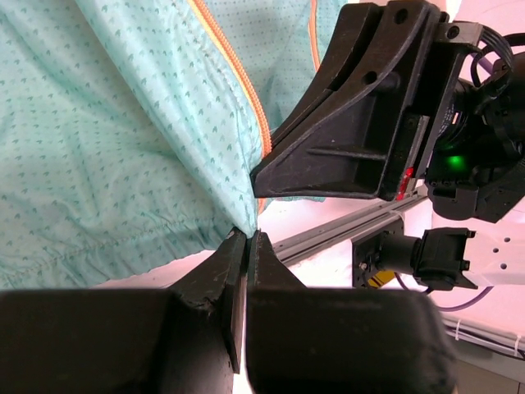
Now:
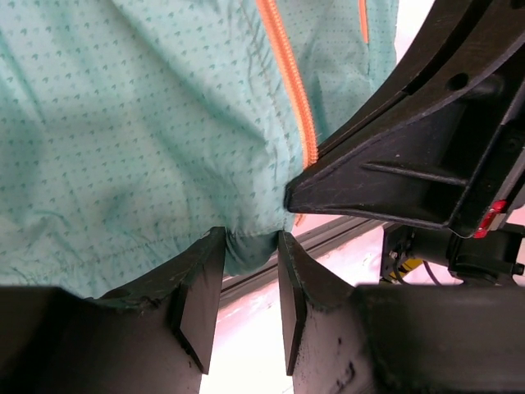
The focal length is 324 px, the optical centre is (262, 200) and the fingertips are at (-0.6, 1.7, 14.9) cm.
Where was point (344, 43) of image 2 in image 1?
[300, 79]
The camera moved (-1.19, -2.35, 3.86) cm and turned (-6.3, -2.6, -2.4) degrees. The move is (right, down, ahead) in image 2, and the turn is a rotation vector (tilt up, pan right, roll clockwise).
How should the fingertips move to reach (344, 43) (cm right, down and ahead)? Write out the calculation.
Same point in image 1: (300, 79)
Lens distortion: small
Corrected for the turn = (300, 79) rotated by (6.3, 2.6, 2.4) degrees = (323, 38)
Disparity in x = 323 − 344 = -21 px
Pixels from centre = 323 − 262 = 61 px
Depth = (focal length × move right − pixels from centre × move ahead) / disparity = (324 × (-1.19) − 61 × 3.86) / (-21) = (-385.56 − 235.46) / (-21) = -621.02 / (-21) = 29.6 cm
Right of the camera ≈ 7.5 cm
Down from the camera ≈ -14.5 cm
From the fingertips = (right, down, depth) − fingertips = (7.5, -14.5, 29.6) − (-0.6, 1.7, 14.9) = (8.1, -16.2, 14.7) cm
Is that point where the fingertips would close? no
